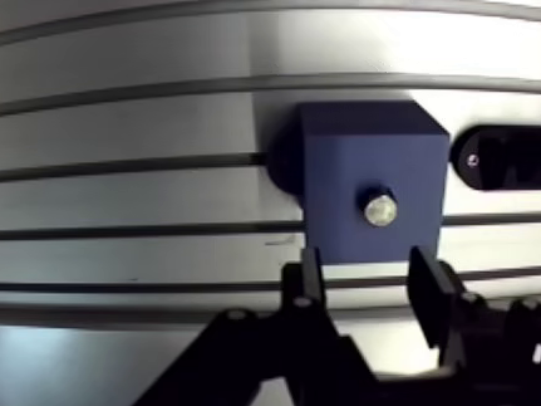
> Tell me the distance from the camera to pixel (402, 63). Round it. Reply in plain English.
Approximately 11 in.
> Pick the farther one: pixel (175, 166) or pixel (403, 29). Reply in plain English.
pixel (175, 166)
> Please identify which of pixel (326, 167) and pixel (165, 235) is nearest the camera. Reply in plain English.
Pixel (326, 167) sits closer.
